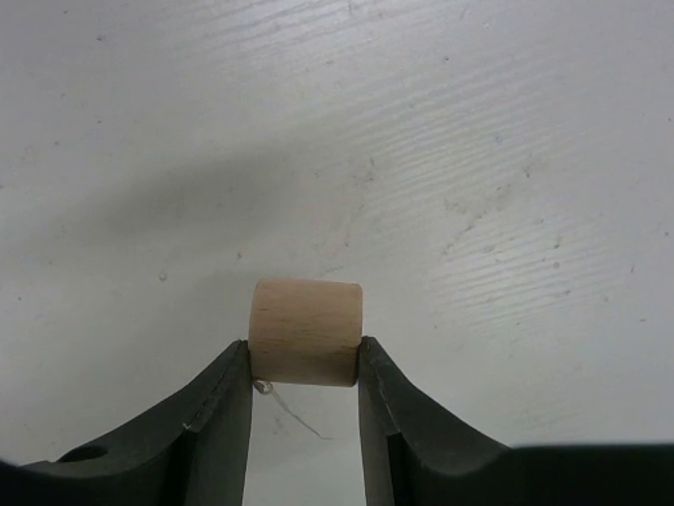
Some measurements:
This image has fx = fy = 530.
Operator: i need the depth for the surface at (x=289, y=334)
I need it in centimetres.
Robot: 14.5 cm from the camera.
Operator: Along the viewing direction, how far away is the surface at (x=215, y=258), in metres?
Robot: 0.213 m or so.
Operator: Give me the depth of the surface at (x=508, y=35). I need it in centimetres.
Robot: Maybe 19.7 cm.
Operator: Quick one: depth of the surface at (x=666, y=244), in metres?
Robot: About 0.227 m.
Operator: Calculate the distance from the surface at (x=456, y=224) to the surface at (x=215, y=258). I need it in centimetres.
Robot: Somewhere around 9.9 cm.
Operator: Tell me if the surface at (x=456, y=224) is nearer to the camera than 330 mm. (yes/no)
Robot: Yes
